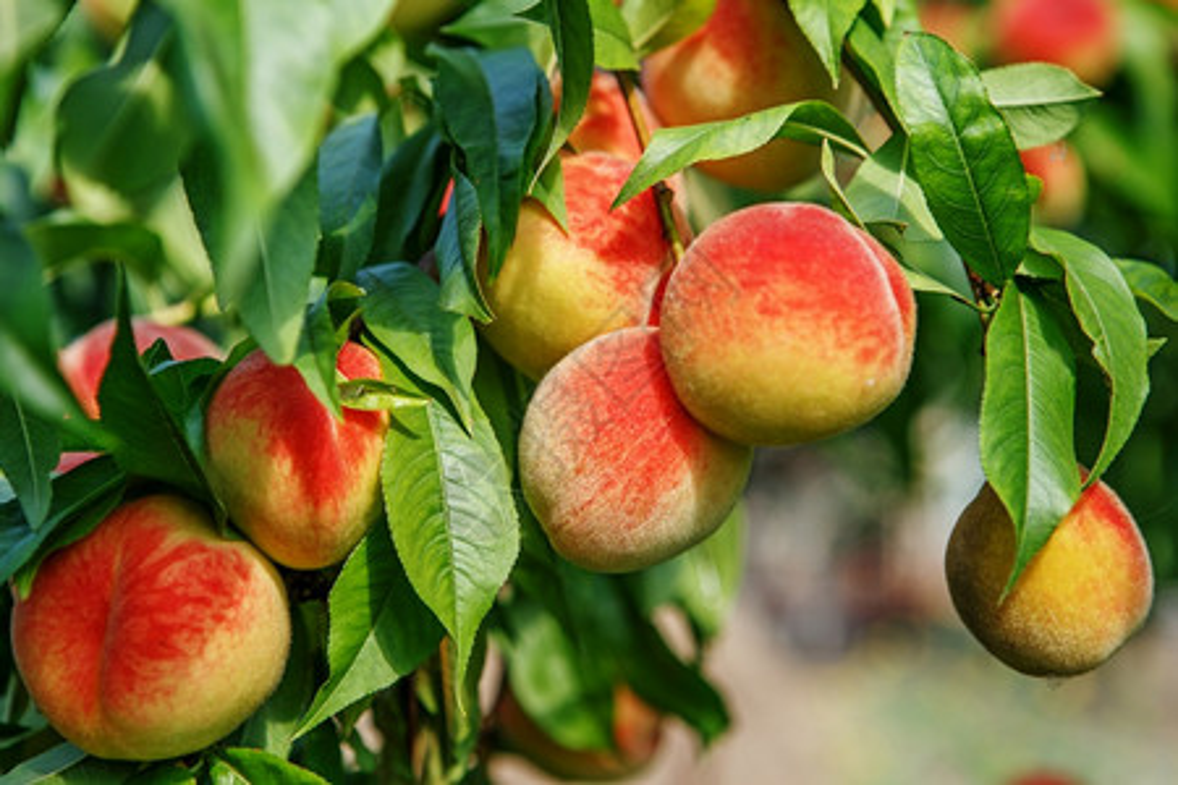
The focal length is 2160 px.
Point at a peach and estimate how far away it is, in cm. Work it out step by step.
Location: (153, 634)
Edges: (27, 684), (281, 582)
Span in the image = √((281 − 27)² + (684 − 582)²) = 274 px
Real span ≈ 7.4 cm
Distance from the camera = focal length × real span / span in the image = 2160 × 7.4 / 274 = 58.3 cm
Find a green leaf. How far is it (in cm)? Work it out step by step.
Location: (1030, 419)
Edges: (1017, 579), (1022, 289)
Span in the image = √((1022 − 1017)² + (579 − 289)²) = 290 px
Real span ≈ 7.7 cm
Distance from the camera = focal length × real span / span in the image = 2160 × 7.7 / 290 = 57.4 cm
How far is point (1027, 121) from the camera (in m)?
0.657
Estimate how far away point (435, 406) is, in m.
0.588
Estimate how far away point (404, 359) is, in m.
0.585
